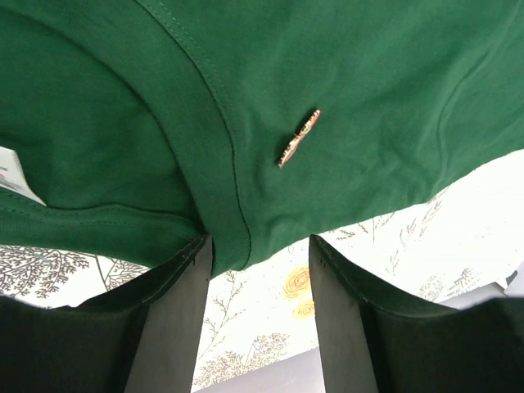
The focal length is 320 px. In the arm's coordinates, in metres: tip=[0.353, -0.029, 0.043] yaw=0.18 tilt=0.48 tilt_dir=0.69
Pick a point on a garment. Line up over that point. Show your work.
Garment: at (151, 115)
Spot straight below the gripper: (241, 213)
Offset right in the image ≈ -0.034 m
Offset up in the image ≈ 0.056 m
Image right, in the arm's axes = (cos(yaw), sin(yaw)) = (cos(0.18), sin(0.18)) = (0.984, 0.179)
Image up, in the arm's axes = (-sin(yaw), cos(yaw)) = (-0.179, 0.984)
Move = offset right × image right + offset up × image up = -0.034 × (0.984, 0.179) + 0.056 × (-0.179, 0.984) = (-0.043, 0.049) m
New position = tip + move = (0.353, -0.029) + (-0.043, 0.049) = (0.310, 0.020) m
Length of the move = √((-0.043)² + 0.049²) = 0.065 m
Already lined up (within 0.02 m)? 0.065 ≥ 0.02, so no
